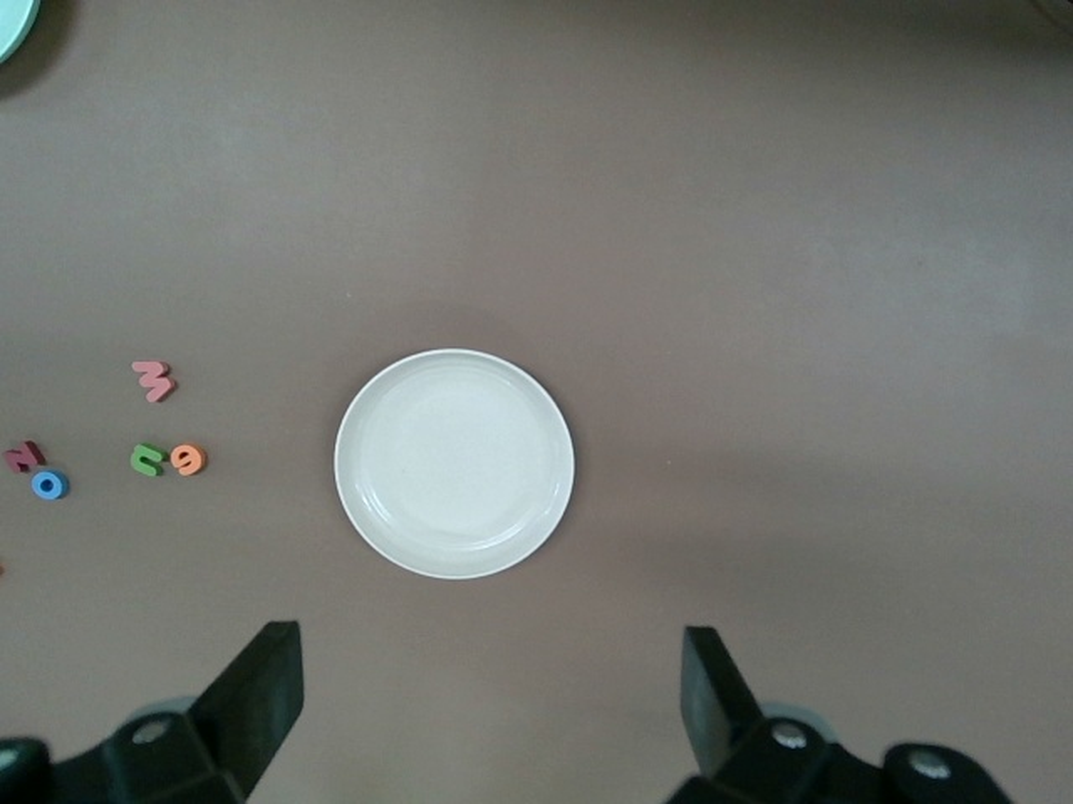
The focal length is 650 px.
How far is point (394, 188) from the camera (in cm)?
52.3
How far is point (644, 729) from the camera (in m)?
0.612
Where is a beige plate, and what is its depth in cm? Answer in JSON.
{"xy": [456, 463], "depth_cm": 56.0}
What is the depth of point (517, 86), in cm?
51.1
